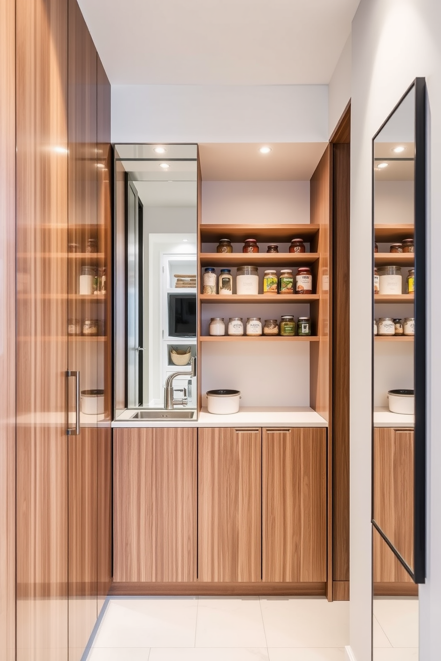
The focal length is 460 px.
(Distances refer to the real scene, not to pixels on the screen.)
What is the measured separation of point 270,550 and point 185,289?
4.84ft

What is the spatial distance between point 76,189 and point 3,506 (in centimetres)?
119

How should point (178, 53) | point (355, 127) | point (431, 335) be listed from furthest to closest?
point (178, 53) → point (355, 127) → point (431, 335)

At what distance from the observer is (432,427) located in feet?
3.62

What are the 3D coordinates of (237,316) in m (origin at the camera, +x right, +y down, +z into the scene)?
(0.11, -0.09, 2.96)

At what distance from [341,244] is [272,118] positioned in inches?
29.7

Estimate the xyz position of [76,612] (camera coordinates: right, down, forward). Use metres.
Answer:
(-0.56, 1.10, 1.78)

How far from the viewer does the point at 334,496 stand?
240cm

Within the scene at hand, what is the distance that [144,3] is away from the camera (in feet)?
5.90

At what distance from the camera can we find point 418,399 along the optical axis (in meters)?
1.14

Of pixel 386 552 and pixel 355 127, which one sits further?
pixel 355 127

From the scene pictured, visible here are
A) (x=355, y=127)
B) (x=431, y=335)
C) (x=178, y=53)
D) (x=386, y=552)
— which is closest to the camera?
(x=431, y=335)

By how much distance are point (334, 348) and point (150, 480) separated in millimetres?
1188

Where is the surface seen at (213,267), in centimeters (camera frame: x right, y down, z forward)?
(-5, -41, 294)

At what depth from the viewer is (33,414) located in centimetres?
134

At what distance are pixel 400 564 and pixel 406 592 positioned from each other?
0.07m

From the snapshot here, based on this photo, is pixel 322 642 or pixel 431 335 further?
pixel 322 642

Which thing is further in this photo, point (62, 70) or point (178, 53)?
point (178, 53)

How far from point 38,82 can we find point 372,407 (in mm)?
1473

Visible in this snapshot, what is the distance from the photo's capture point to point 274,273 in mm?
2734

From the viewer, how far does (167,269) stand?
8.39 feet

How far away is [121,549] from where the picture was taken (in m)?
2.39

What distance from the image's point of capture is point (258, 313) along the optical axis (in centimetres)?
296
